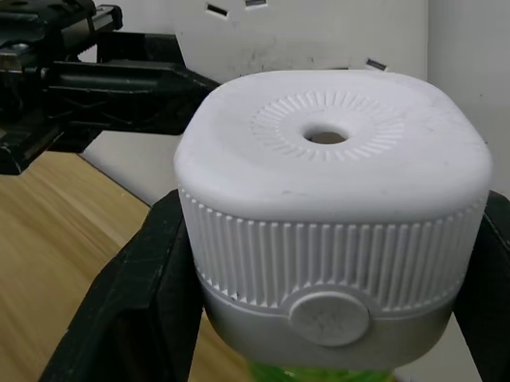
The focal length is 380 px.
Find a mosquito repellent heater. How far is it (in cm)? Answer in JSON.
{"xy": [332, 209], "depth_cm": 5.7}
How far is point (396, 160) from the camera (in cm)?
6.4
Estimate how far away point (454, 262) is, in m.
0.06
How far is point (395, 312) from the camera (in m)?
0.07
